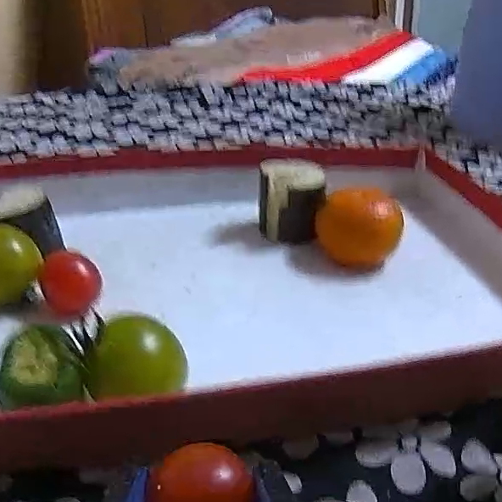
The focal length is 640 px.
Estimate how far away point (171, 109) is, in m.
0.55
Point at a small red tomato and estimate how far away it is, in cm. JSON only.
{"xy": [69, 283], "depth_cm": 25.8}
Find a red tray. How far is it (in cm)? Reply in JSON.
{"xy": [120, 432], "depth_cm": 18.8}
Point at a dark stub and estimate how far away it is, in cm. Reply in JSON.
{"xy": [292, 200], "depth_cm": 31.0}
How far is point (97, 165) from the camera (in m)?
0.33
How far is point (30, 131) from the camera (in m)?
0.50
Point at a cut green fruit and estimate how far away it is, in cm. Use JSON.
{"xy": [37, 365], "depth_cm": 19.8}
